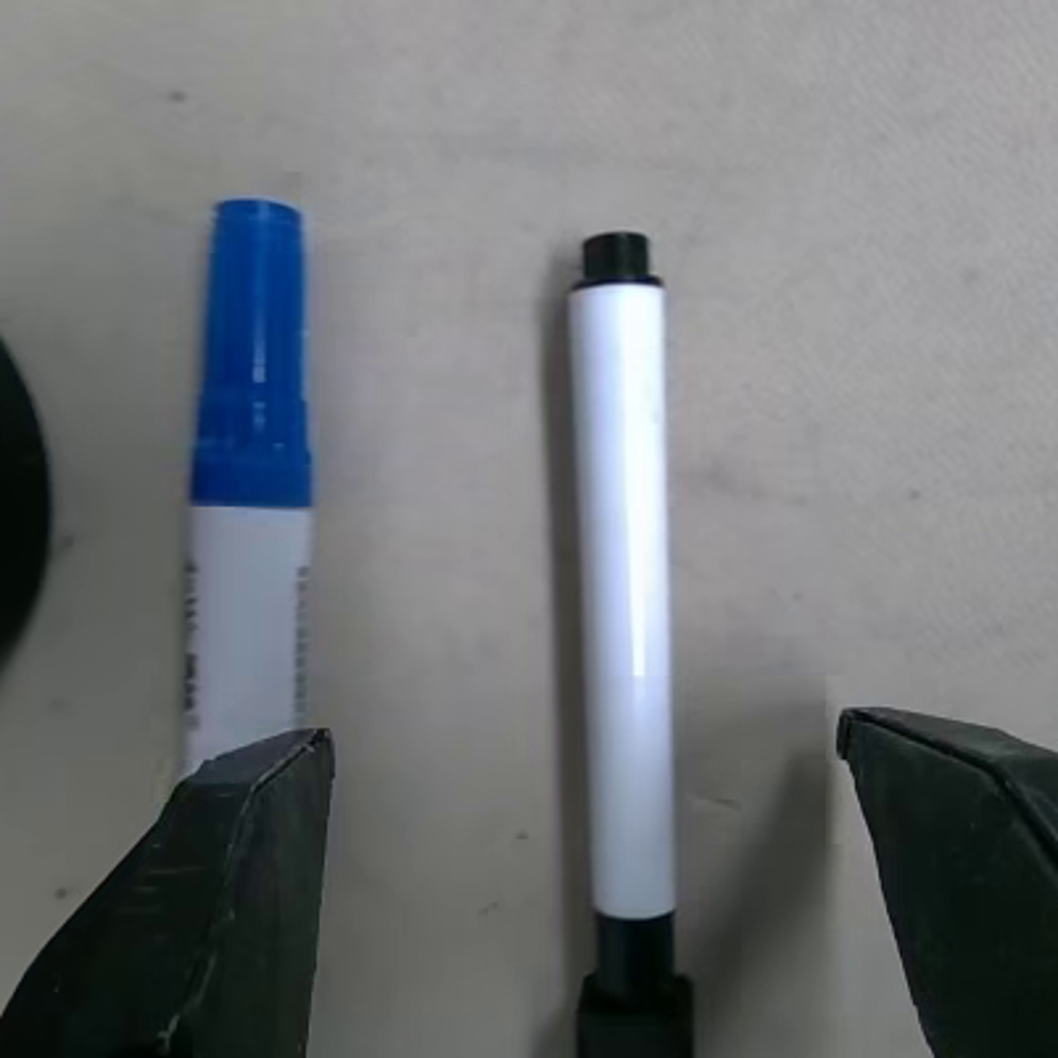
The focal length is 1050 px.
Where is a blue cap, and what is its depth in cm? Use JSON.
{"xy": [251, 423], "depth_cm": 10.4}
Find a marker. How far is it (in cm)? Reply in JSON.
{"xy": [251, 476], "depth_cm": 10.4}
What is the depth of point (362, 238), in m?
0.113
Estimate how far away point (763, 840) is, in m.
0.111
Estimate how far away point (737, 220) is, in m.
0.106
